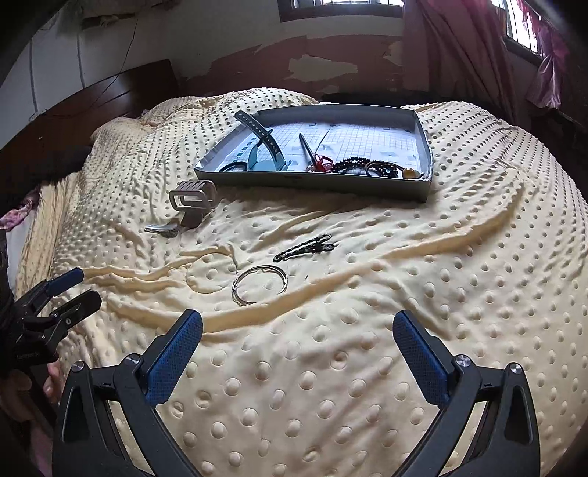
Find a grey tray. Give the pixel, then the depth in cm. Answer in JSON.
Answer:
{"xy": [312, 181], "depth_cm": 26.1}

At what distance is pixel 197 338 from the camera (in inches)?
4.02

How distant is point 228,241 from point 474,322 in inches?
9.24

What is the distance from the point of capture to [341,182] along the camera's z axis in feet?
0.805

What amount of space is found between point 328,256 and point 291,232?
5.5 cm

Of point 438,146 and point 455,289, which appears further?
point 438,146

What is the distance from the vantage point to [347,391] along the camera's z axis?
11.3cm

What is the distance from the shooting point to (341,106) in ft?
1.256

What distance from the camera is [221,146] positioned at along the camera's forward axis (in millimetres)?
384

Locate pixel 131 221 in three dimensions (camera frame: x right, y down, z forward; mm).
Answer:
(-230, -37, 256)

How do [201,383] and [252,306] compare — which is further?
[252,306]

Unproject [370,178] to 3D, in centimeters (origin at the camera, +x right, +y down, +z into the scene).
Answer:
(8.2, -7.5, 22.8)

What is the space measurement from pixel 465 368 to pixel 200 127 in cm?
61.2

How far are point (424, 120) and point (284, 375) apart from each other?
1.614 ft

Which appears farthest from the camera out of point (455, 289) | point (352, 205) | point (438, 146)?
point (438, 146)

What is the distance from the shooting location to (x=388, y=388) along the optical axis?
0.364 ft

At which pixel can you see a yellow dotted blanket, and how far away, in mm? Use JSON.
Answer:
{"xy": [367, 330], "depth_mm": 136}

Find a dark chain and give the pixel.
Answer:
[304, 247]

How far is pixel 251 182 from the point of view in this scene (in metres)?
0.297

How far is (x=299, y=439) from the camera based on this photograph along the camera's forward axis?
0.096 meters
